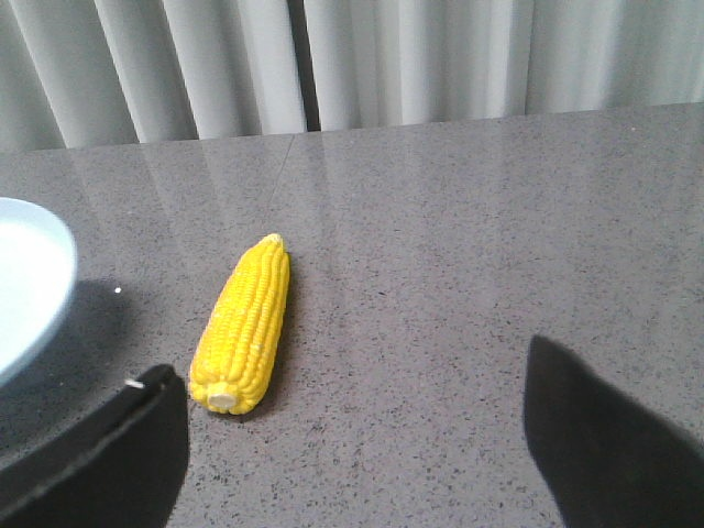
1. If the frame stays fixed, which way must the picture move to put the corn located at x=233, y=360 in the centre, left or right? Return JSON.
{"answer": "right"}
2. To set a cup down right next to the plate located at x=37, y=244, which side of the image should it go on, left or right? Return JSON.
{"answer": "left"}
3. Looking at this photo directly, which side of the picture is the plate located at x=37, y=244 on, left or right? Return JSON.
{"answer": "left"}
